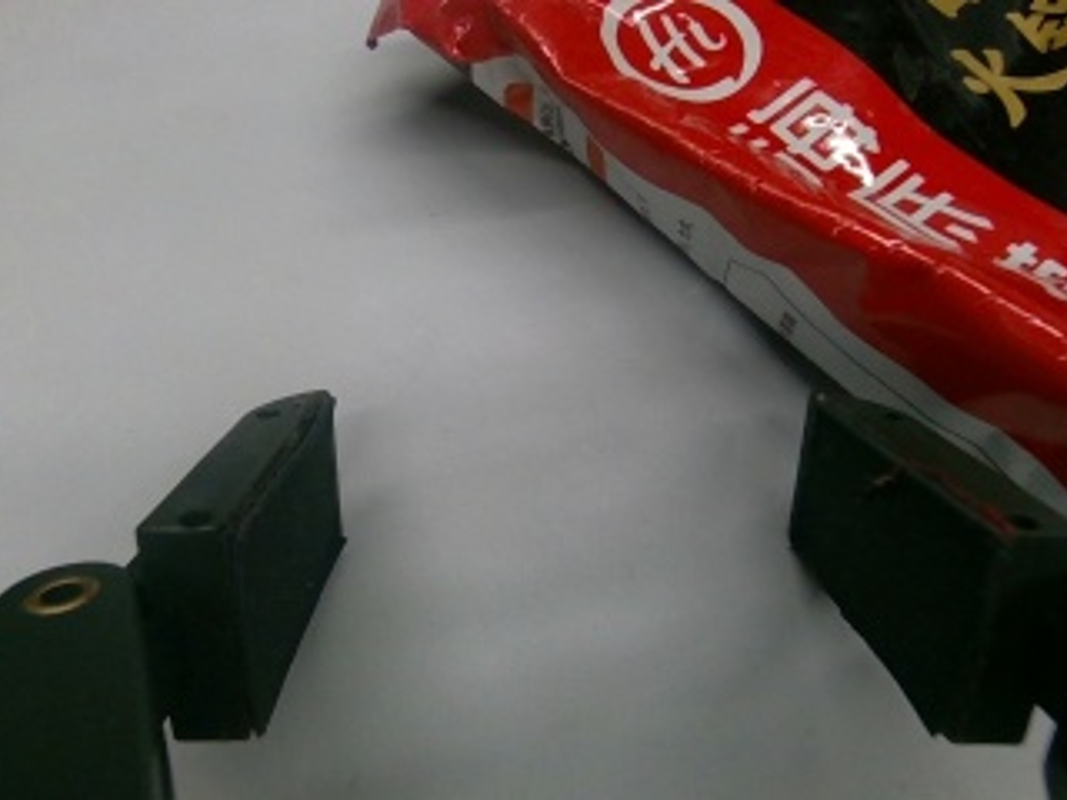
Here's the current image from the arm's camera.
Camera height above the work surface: 106 mm
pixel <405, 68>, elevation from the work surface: 0 mm
